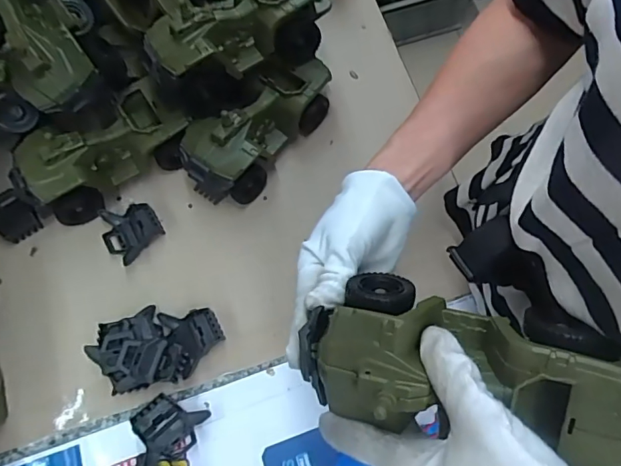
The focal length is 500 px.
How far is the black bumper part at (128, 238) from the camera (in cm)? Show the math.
Endpoints: (101, 210), (131, 263)
True size ≈ 6.5 cm
Apparent size = √((131 − 101)² + (263 − 210)²) = 61 px
Depth = focal length × true size ÷ apparent size = 500 × 6.5 ÷ 61 = 53.3 cm
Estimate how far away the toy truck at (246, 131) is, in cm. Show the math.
Endpoints: (189, 177), (323, 63)
True size ≈ 19.1 cm
Apparent size = √((323 − 189)² + (177 − 63)²) = 176 px
Depth = focal length × true size ÷ apparent size = 500 × 19.1 ÷ 176 = 54.3 cm
